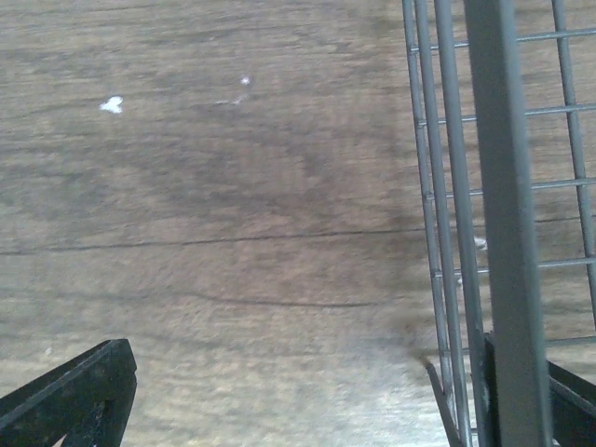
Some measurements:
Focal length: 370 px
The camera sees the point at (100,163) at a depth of 0.169 m.
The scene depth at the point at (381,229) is 0.165 m.
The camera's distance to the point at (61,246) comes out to 0.168 m.
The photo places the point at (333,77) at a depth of 0.168 m.
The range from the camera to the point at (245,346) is 0.165 m.
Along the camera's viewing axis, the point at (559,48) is 0.158 m out.
